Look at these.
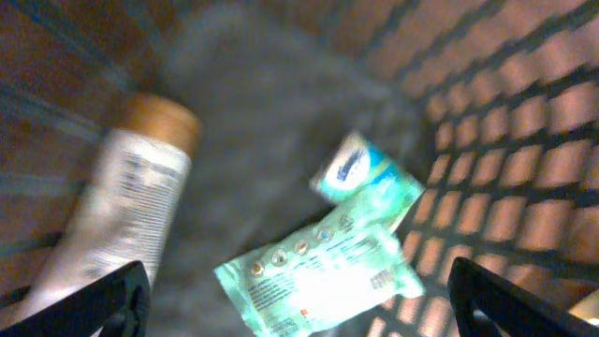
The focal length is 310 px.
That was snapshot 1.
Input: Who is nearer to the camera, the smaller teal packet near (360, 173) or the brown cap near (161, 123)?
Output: brown cap
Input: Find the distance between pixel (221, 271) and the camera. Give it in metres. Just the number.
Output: 0.254
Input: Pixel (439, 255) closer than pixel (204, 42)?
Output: Yes
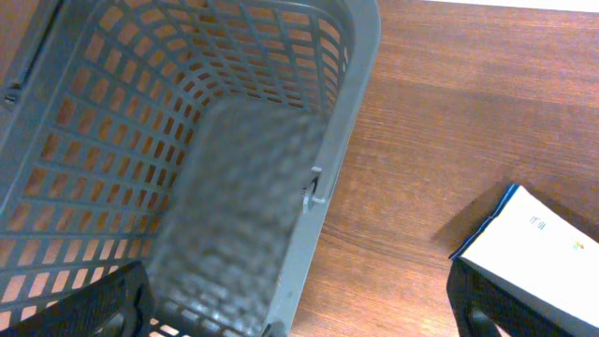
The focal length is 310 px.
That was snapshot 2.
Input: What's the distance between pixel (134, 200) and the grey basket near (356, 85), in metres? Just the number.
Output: 0.362
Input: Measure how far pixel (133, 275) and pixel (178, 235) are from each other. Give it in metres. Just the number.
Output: 0.423
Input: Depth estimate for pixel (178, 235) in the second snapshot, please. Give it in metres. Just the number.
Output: 0.478
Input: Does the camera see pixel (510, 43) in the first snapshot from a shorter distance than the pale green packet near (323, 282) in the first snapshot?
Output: Yes
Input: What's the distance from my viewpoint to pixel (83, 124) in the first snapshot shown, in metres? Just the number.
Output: 0.196
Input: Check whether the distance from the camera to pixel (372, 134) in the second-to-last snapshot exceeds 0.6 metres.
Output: No
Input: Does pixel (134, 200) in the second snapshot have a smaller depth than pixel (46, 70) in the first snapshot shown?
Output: No
